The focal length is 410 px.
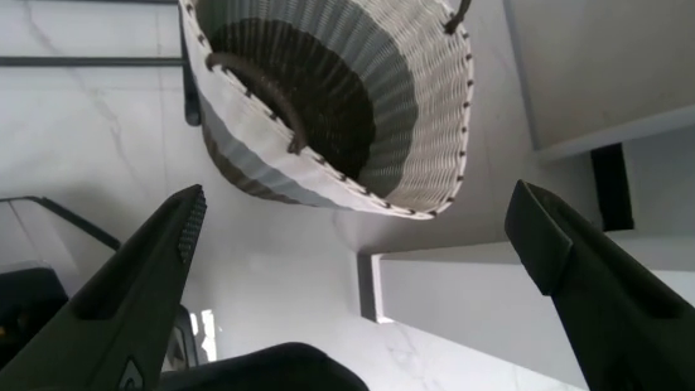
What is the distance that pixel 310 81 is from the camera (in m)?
0.868

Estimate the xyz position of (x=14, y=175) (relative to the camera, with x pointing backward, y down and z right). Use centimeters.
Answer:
(-75.1, -3.8, -64.4)

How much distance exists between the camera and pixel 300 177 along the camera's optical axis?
0.574 m

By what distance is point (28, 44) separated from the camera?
78.4 centimetres

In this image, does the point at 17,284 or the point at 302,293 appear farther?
the point at 302,293

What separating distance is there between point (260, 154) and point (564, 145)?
0.868 m

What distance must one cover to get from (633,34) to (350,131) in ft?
2.164

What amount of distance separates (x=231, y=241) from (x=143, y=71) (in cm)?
40.9

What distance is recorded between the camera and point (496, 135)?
44.98 inches

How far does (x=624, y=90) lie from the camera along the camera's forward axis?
0.958m

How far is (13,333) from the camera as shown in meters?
0.561

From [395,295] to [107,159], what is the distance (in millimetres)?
644

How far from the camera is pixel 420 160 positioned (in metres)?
0.656

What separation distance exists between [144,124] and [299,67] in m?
0.347

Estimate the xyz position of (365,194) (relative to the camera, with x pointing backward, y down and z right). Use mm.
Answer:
(-505, 0, 21)

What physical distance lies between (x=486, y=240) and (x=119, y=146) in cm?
90.8

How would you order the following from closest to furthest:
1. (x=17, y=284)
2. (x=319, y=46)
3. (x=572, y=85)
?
(x=17, y=284), (x=319, y=46), (x=572, y=85)

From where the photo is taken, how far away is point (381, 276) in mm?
855

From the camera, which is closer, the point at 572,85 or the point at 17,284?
the point at 17,284

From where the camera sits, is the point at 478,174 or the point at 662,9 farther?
the point at 478,174

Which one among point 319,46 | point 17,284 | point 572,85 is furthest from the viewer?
point 572,85

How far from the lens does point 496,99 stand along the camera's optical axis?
1156 millimetres

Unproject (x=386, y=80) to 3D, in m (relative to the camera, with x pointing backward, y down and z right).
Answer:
(-0.770, -0.214, 0.072)
